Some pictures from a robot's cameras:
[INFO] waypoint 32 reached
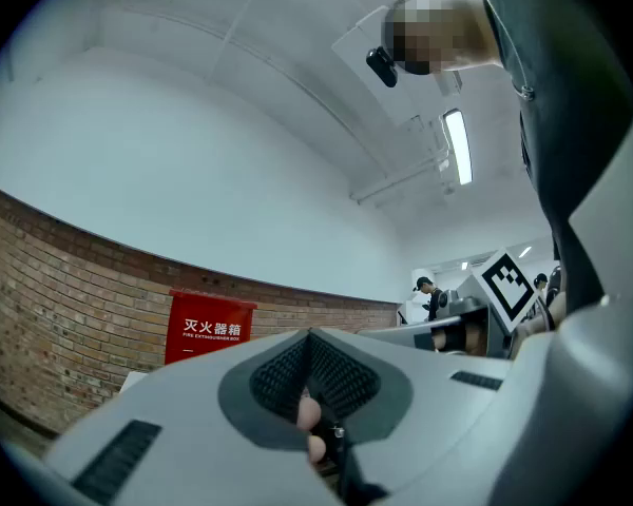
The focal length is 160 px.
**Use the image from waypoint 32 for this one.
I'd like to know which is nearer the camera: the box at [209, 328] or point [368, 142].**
the box at [209, 328]

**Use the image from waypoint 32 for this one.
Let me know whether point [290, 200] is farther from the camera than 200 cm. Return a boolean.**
false

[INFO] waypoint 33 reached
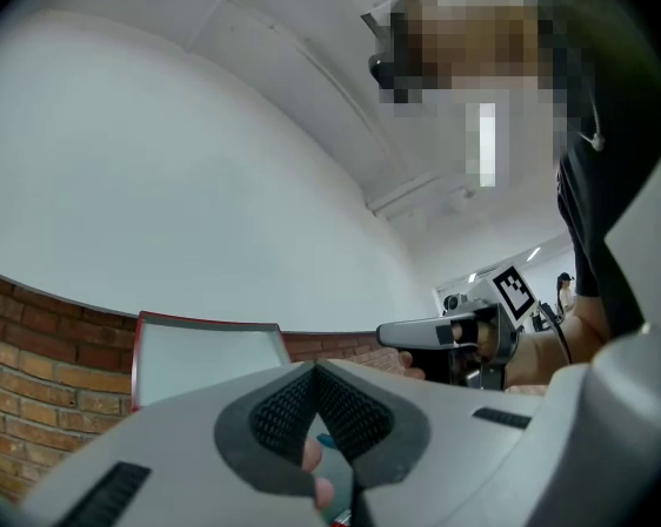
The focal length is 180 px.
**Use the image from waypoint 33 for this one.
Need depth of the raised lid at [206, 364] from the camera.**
approximately 31.6 cm

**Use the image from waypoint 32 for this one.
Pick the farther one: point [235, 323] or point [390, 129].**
point [390, 129]

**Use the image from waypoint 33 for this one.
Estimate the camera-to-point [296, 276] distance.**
approximately 67.2 cm

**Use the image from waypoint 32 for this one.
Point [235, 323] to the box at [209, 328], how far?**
approximately 10.8 cm

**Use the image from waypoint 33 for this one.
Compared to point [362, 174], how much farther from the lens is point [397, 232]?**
approximately 110.7 cm

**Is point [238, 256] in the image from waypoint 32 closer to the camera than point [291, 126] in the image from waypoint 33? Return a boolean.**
true

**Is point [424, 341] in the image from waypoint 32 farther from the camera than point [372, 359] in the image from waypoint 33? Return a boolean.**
false

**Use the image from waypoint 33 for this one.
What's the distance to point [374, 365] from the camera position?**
approximately 117.6 cm

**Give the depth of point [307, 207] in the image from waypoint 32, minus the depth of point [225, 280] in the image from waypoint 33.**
103.4 cm

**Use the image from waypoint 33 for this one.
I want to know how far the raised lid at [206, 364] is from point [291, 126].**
approximately 164.8 cm

